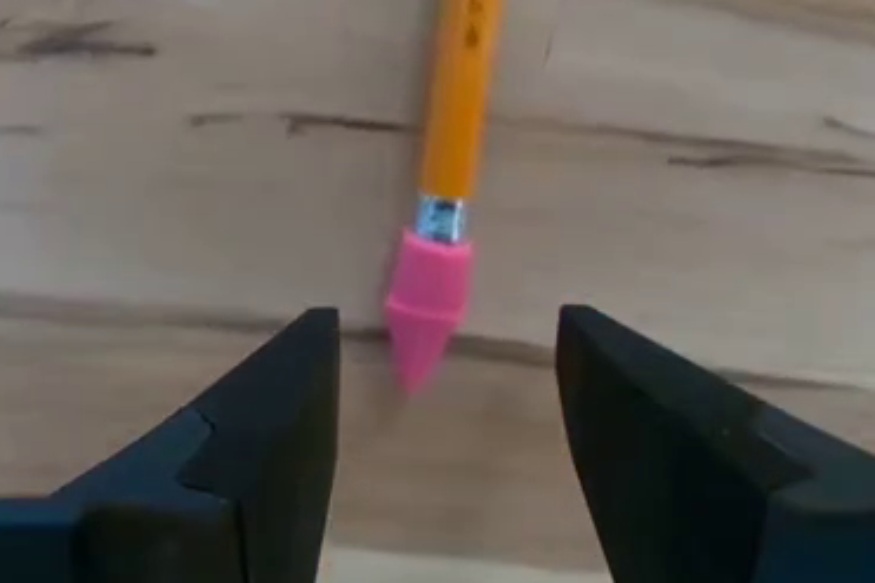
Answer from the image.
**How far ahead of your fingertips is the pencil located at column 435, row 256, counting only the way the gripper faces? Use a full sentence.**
Along where the gripper points, the separation between its tips and the pencil located at column 435, row 256 is 1.1 cm.

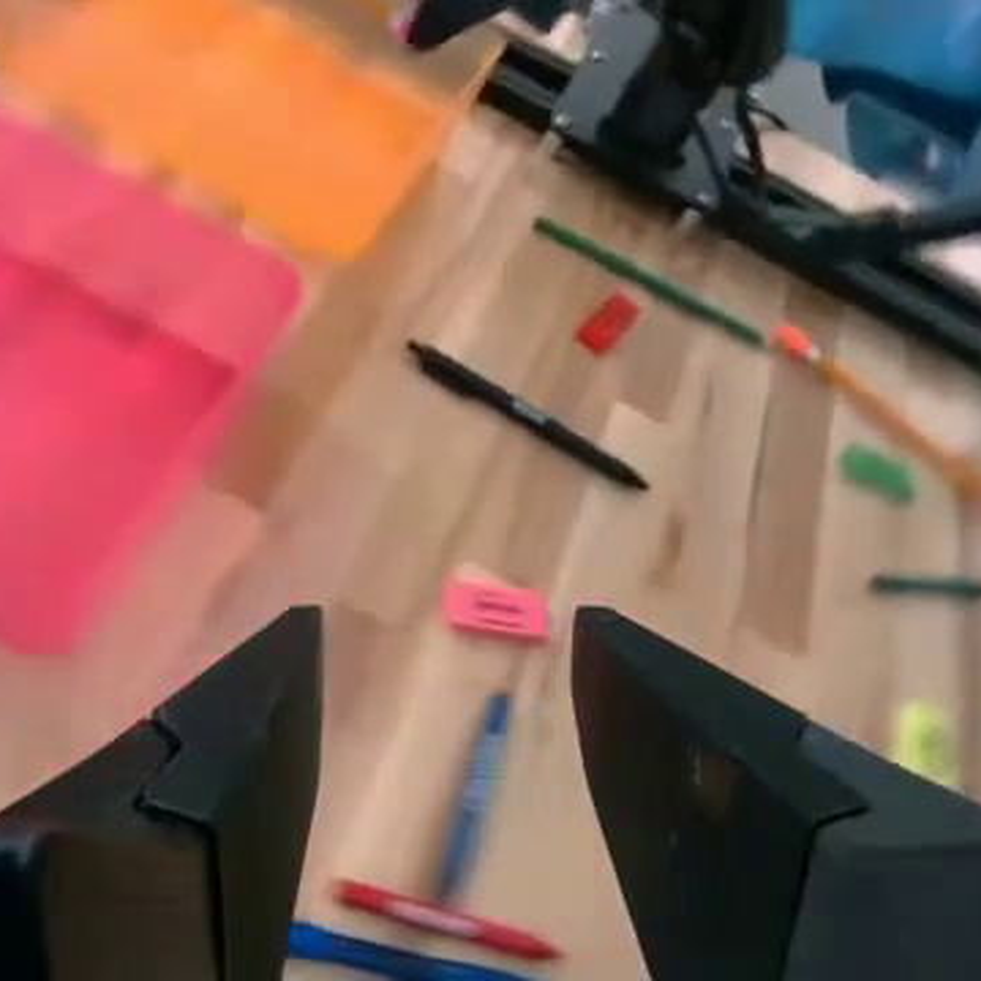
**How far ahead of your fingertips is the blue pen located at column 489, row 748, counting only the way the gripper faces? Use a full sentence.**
Along where the gripper points, the separation between its tips and the blue pen located at column 489, row 748 is 20.6 cm.

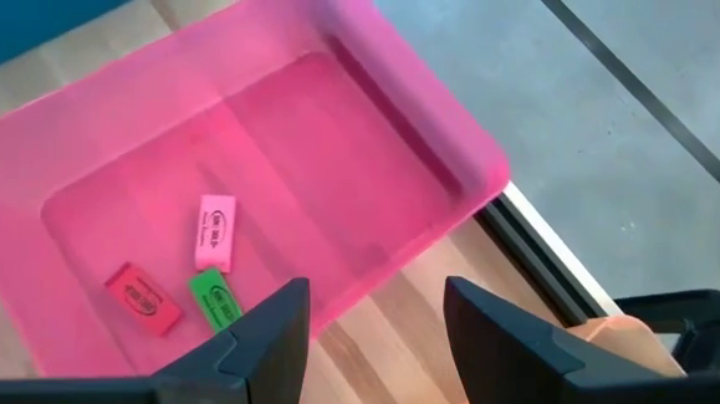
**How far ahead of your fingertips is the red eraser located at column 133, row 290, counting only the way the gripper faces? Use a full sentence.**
Along where the gripper points, the separation between its tips and the red eraser located at column 133, row 290 is 12.2 cm.

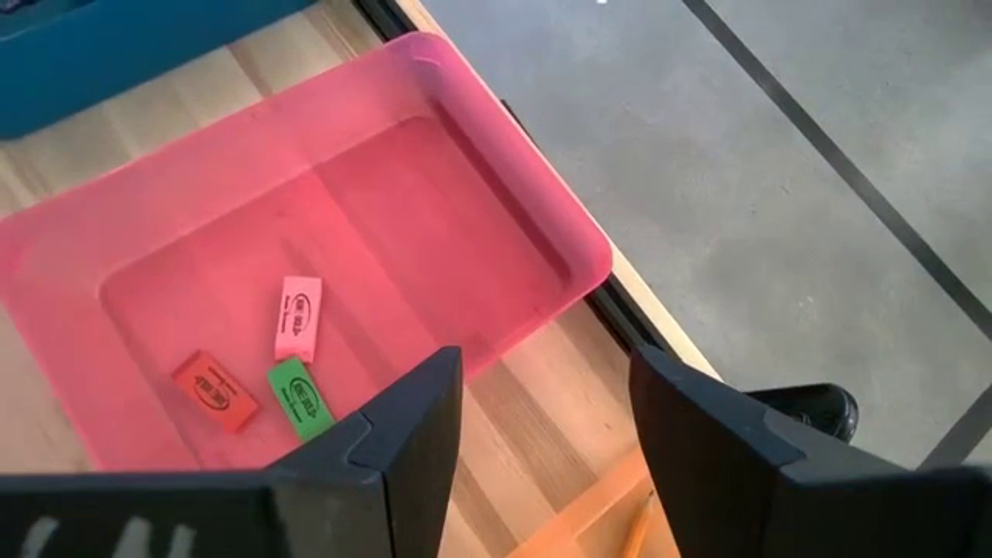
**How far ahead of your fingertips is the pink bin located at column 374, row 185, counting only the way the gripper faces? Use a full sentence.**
Along where the gripper points, the separation between its tips and the pink bin located at column 374, row 185 is 24.0 cm.

